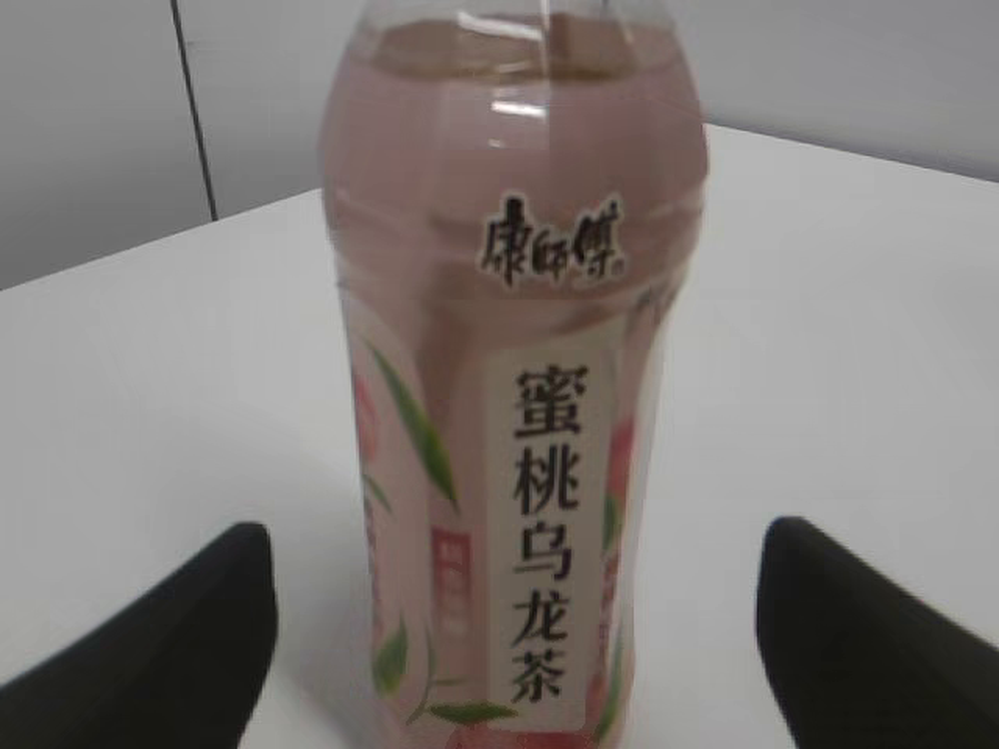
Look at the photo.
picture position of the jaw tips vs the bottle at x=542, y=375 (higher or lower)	Lower.
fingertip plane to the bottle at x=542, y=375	0.4 in.
